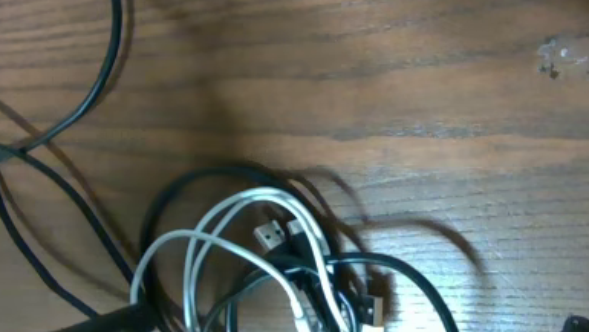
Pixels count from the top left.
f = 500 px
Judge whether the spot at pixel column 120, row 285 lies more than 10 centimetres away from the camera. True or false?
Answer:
True
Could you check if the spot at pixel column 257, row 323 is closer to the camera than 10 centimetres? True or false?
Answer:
False
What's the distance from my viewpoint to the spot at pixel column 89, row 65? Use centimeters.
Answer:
26.5 centimetres
